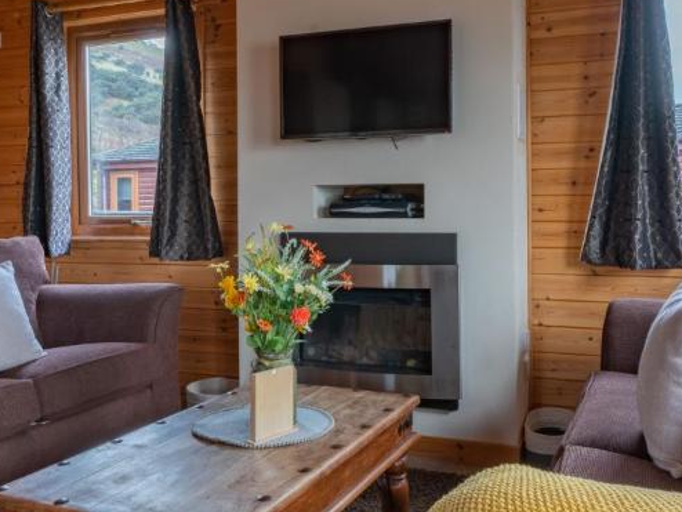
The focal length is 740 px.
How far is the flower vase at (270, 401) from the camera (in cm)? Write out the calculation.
Endpoints: (263, 359), (263, 445)
Actual span ≈ 21.5 cm
Span in pixels = 445 - 359 = 86 px
Depth = focal length × actual span / span in pixels = 740 × 21.5 / 86 = 185.0 cm
